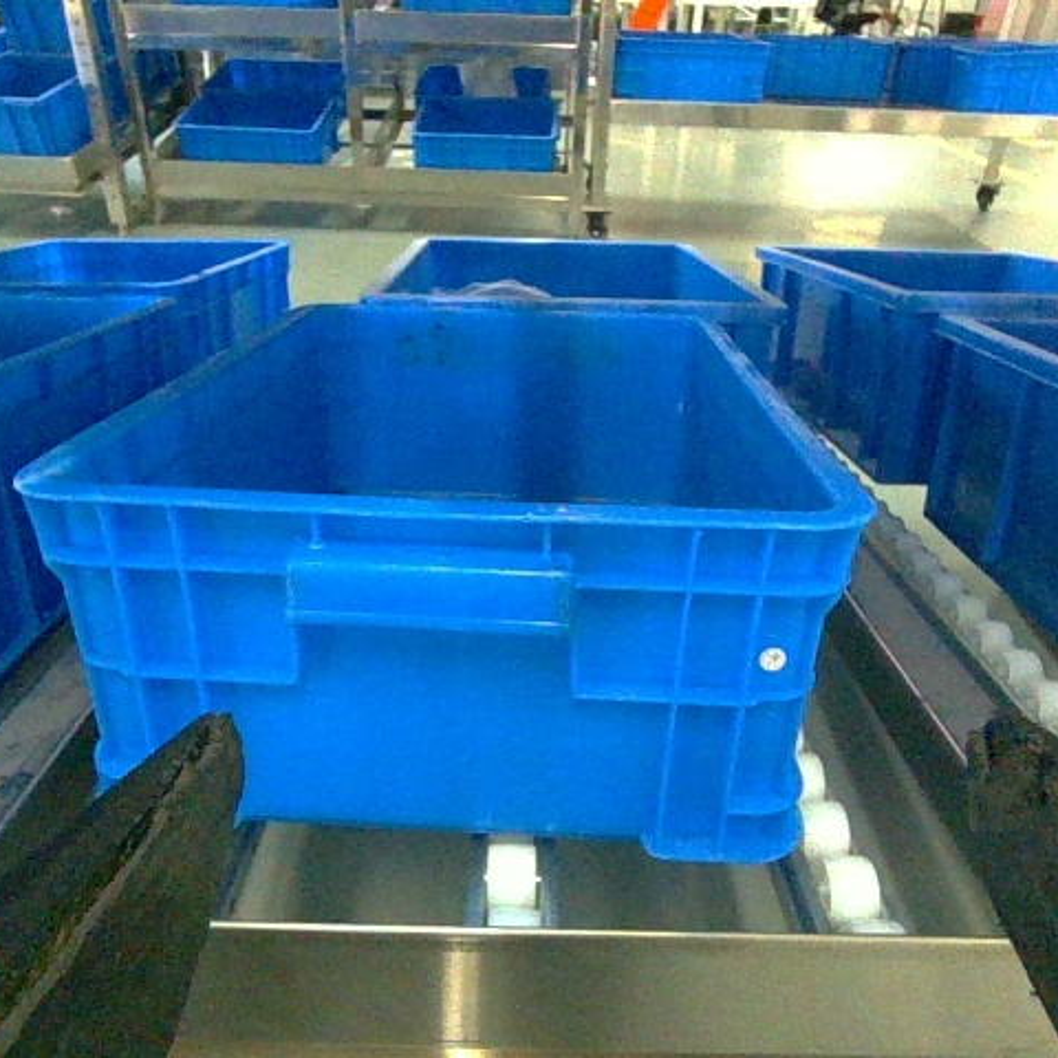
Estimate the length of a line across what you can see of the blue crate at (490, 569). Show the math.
Actual span ≈ 29.5 cm
Endpoints: (36, 526), (835, 602)
Apparent span = √((835 − 36)² + (602 − 526)²) = 803 px
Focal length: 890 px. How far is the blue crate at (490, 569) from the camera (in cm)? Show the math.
Distance from the camera = focal length × actual span / apparent span = 890 × 29.5 / 803 = 32.7 cm
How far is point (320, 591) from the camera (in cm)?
31.2
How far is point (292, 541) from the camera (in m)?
0.318
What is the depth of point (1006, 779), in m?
0.091
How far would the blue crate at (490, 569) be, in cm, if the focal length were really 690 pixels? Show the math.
Distance from the camera = focal length × actual span / apparent span = 690 × 29.5 / 803 = 25.3 cm
